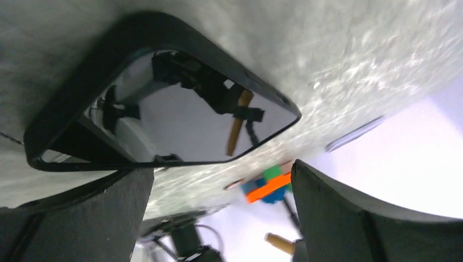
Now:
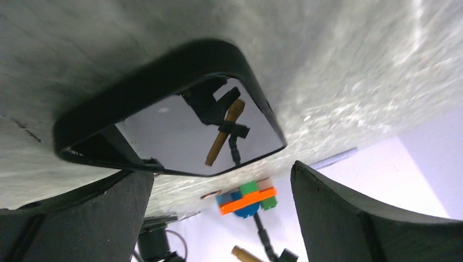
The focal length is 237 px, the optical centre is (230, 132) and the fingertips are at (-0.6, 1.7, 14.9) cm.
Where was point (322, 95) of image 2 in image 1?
[327, 54]
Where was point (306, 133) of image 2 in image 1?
[320, 104]
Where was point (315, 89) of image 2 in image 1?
[317, 47]
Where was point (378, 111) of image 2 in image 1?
[400, 68]
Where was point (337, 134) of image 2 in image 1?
[357, 102]
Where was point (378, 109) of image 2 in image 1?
[399, 66]
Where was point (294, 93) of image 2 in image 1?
[292, 54]
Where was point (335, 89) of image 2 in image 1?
[341, 44]
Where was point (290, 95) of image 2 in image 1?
[287, 57]
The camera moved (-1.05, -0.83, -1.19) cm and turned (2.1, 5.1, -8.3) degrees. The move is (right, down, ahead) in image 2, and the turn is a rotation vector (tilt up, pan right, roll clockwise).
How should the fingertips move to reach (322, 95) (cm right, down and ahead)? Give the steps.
Same point in image 1: (327, 54)
Lens distortion: small
With the camera's turn undone = (327, 54) rotated by (-2.1, -5.1, 8.3) degrees = (311, 79)
Shift in y = 79 - 95 = -16 px
Pixels from centre = 79 - 132 = -53 px
Depth = (focal length × move down - pixels from centre × move ahead) / shift = (237 × (-0.83) - (-53) × (-1.19)) / (-16) = (-196.71 - 63.07) / (-16) = -259.78 / (-16) = 16.2 cm
Right of the camera = (x - centre x) × depth / focal length = (322 - 230) × 16.2 / 237 = 6.3 cm
Down from the camera = (y - centre y) × depth / focal length = (95 - 132) × 16.2 / 237 = -2.5 cm
From the fingertips = (right, down, depth) - fingertips = (6.3, -2.5, 16.2) - (-0.6, 1.7, 14.9) = (6.9, -4.2, 1.3) cm
Between the fingers? no
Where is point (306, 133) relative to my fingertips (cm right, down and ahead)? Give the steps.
Same point in image 1: (320, 104)
Lens distortion: small
With the camera's turn undone = (320, 104) rotated by (-2.1, -5.1, 8.3) degrees = (299, 125)
Shift in y = 125 - 133 = -8 px, too small to triangulate
Depth by eye ≈ 24.1 cm
Right of the camera = (x - centre x) × depth / focal length = (306 - 230) × 24.1 / 237 = 7.7 cm
Down from the camera = (y - centre y) × depth / focal length = (133 - 132) × 24.1 / 237 = 0.1 cm
From the fingertips = (right, down, depth) - fingertips = (7.7, 0.1, 24.1) - (-0.6, 1.7, 14.9) = (8.3, -1.6, 9.2) cm
Between the fingers? no
